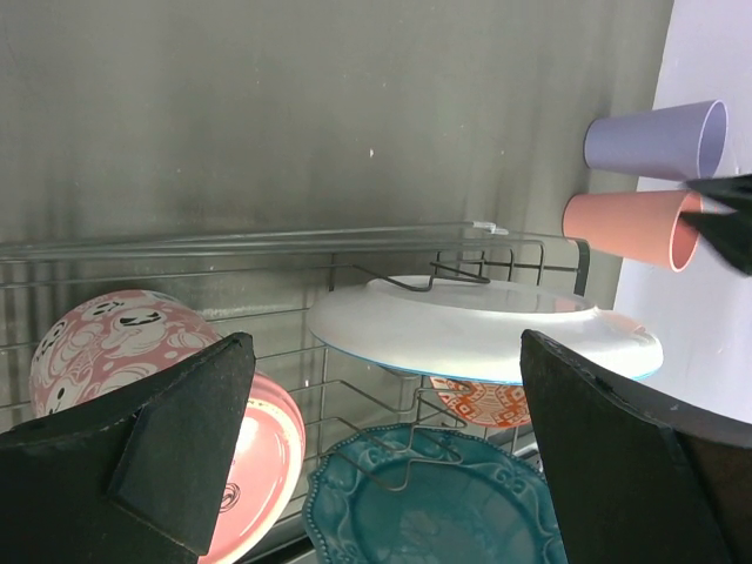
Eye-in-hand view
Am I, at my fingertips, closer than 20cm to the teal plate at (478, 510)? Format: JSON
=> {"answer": false}
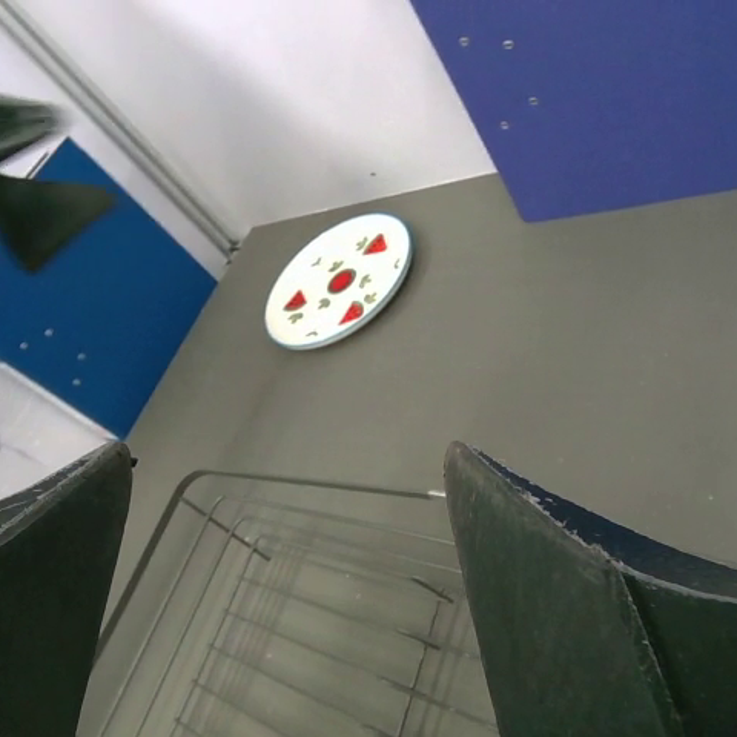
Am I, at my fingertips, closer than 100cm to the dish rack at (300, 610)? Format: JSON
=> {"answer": true}
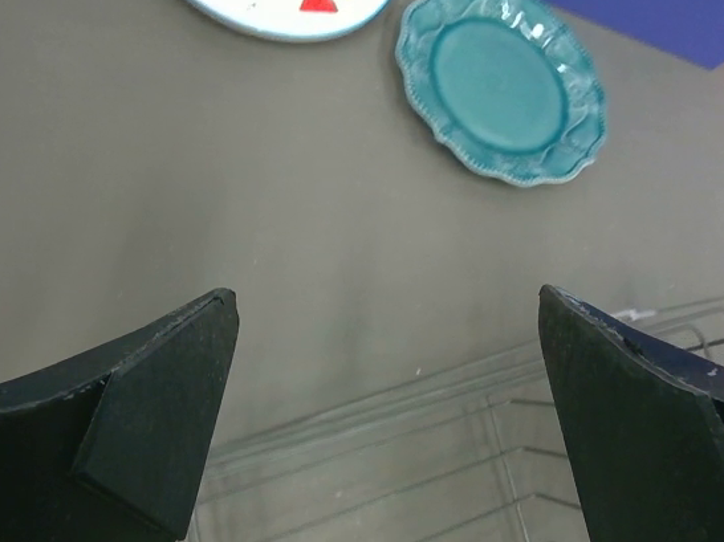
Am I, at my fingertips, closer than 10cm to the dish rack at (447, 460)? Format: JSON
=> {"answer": false}
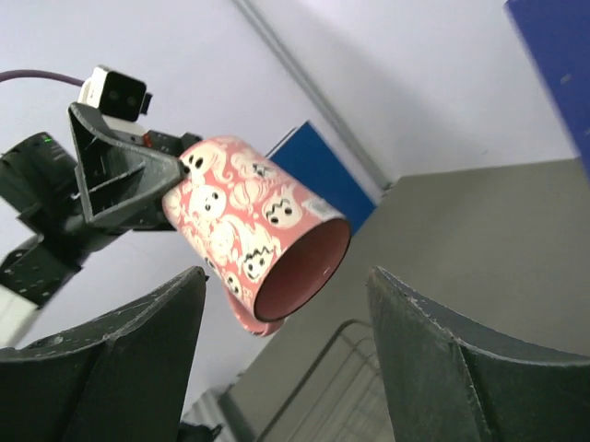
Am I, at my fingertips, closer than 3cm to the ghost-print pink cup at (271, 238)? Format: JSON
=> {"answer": false}
